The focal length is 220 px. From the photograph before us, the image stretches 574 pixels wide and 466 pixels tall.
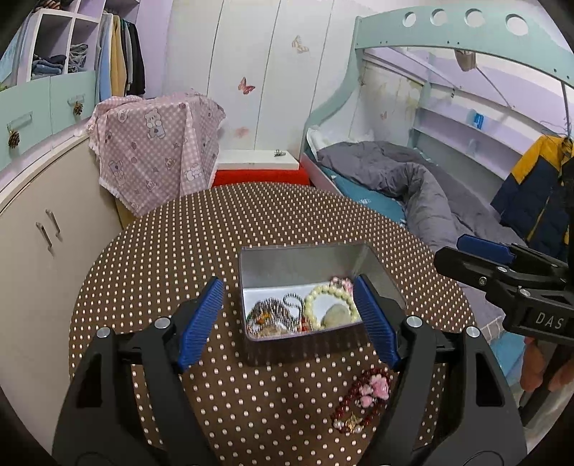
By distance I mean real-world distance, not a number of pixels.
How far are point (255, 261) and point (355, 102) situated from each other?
1.797 m

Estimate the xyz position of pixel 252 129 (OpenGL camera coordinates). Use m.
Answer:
(-0.260, 0.683, -1.540)

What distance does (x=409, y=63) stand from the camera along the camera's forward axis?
135.8 cm

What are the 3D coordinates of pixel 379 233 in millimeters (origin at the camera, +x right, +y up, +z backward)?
(165, -21, -374)

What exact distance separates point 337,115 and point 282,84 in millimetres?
508

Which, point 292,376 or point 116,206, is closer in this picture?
point 292,376

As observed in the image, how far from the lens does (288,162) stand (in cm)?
147.6

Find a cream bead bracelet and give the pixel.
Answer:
(331, 302)

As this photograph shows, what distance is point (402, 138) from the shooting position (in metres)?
1.860

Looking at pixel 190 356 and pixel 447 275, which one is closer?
pixel 190 356

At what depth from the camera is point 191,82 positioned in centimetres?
119.7

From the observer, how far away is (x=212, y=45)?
107.6cm

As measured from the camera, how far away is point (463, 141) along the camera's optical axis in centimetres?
128.4

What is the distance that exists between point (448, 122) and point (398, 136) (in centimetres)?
55.1

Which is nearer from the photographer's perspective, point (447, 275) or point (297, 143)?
point (447, 275)

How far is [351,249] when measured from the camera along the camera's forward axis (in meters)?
0.234

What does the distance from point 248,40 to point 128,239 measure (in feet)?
5.000

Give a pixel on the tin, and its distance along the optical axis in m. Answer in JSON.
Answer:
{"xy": [304, 256], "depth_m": 0.224}

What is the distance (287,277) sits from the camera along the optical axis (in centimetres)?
23.9
